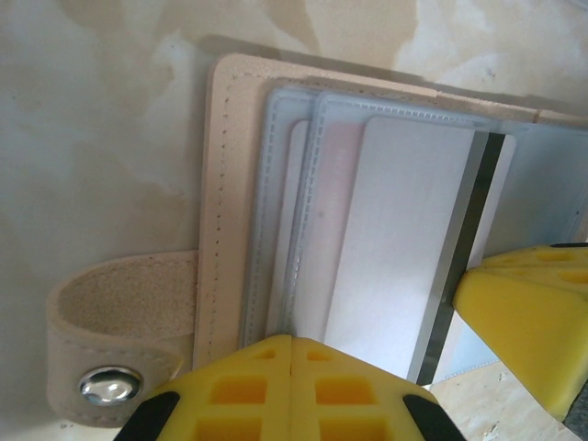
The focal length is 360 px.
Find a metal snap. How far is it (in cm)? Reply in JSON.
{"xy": [110, 387], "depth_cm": 6.4}
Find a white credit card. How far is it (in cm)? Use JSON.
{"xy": [404, 240], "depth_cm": 9.8}
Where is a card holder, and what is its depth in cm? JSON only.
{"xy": [225, 185], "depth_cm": 7.7}
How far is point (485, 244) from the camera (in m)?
0.12
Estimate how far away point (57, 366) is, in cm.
6.4
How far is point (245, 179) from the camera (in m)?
0.08
